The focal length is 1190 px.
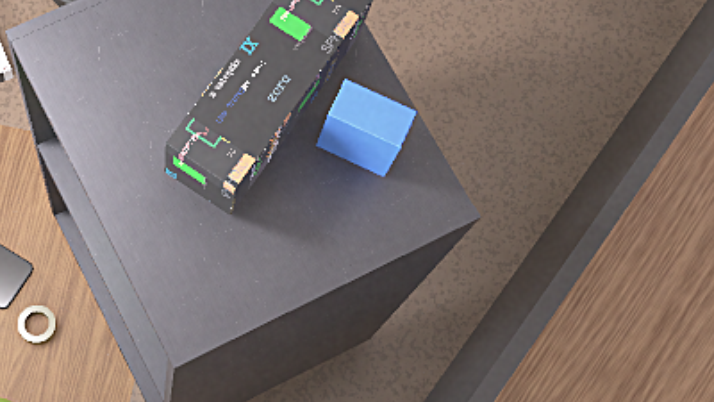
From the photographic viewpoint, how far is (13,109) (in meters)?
1.581

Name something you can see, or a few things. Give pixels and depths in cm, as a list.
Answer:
- box (266,86): 98.9 cm

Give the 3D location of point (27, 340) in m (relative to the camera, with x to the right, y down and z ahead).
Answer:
(-0.416, 0.177, 1.472)

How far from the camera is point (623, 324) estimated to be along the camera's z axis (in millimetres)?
2480

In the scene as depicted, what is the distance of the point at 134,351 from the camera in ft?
4.913

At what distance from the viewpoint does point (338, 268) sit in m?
1.025

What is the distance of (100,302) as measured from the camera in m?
1.509

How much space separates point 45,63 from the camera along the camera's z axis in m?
1.038

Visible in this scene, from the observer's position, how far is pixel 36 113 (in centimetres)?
120.9

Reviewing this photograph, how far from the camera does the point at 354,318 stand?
1281 mm
